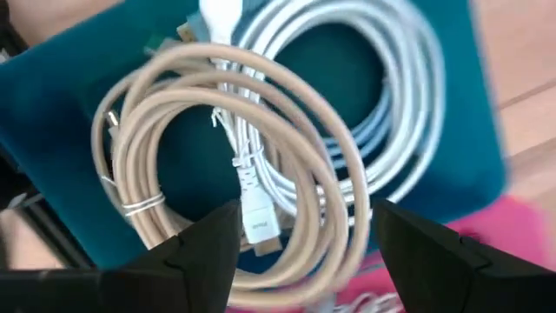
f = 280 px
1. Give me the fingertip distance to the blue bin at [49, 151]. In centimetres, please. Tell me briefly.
approx 16.0 cm
